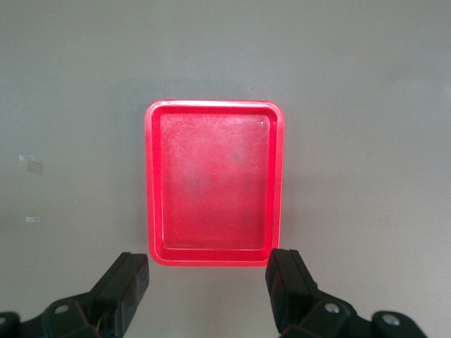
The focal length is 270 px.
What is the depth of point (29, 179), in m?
0.561
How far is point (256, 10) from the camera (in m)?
0.514
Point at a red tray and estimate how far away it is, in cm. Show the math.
Pixel: (215, 151)
Edges: (214, 101), (214, 265)
Apparent size = 265 - 101 = 164 px
Physical size ~ 32.9 cm
Depth = focal length * physical size / apparent size = 270 * 32.9 / 164 = 54.2 cm
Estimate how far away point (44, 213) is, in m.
0.571
